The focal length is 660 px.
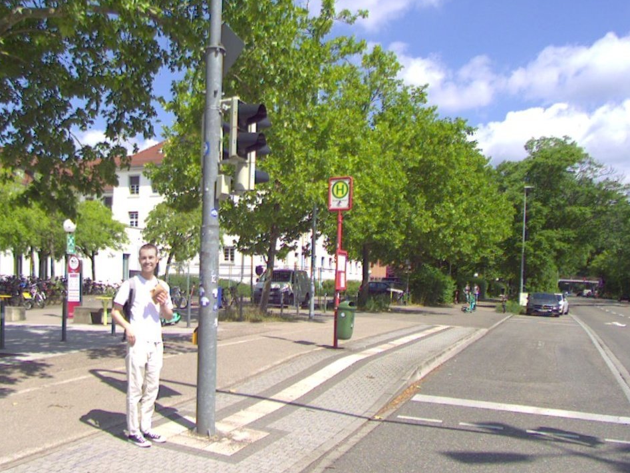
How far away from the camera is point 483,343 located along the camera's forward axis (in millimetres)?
18260

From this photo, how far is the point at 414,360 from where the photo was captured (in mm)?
11629

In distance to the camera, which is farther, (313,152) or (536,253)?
(536,253)

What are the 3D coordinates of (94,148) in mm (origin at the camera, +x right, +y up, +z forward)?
(-4140, 1624, 12048)

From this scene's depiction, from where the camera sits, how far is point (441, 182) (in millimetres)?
32040

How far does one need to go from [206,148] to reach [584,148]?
66.6 m

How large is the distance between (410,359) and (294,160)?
838cm

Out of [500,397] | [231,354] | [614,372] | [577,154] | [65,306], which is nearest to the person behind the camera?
[500,397]

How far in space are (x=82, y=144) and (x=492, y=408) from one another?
8.12m

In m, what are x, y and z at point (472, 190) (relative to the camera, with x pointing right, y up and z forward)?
(7.56, 2.10, 35.14)

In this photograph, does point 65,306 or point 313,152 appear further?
point 313,152

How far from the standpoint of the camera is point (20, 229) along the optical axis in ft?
81.1

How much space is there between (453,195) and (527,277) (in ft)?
62.7

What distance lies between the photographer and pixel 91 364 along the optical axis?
30.5 ft

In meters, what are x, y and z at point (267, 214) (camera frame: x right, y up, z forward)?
(-1.54, 0.66, 20.90)

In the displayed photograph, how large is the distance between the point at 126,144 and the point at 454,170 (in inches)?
946

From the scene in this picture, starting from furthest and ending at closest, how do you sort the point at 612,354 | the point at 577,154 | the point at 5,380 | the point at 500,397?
1. the point at 577,154
2. the point at 612,354
3. the point at 500,397
4. the point at 5,380

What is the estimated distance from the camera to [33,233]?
3026 centimetres

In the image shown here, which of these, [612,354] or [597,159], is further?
[597,159]

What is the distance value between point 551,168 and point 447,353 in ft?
191

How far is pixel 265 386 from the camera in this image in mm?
8936

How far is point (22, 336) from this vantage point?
42.9ft

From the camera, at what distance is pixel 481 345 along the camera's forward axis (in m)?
17.6
